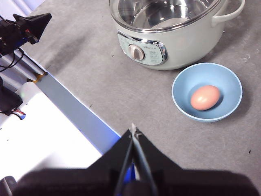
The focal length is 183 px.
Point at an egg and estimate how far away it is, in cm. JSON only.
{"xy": [204, 97], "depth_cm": 35.0}
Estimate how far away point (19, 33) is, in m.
0.412
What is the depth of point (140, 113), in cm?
41.1
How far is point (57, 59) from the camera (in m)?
0.572
